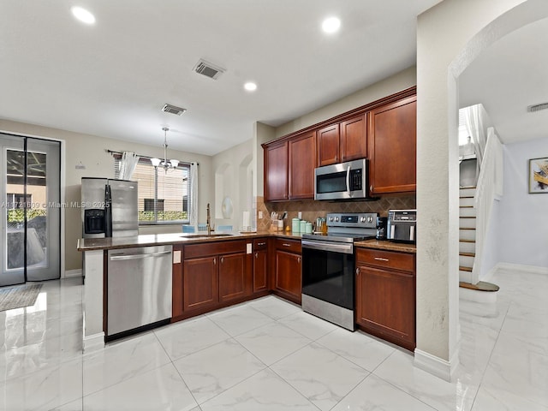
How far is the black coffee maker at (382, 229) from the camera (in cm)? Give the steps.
Edges: (382, 216), (381, 240)
Real span: about 25.7 cm
Span in the image = sqrt((382 - 381)^2 + (240 - 216)^2) = 24 px
Focal length: about 250 px
Distance = focal length * real span / span in the image = 250 * 25.7 / 24 = 267.7 cm
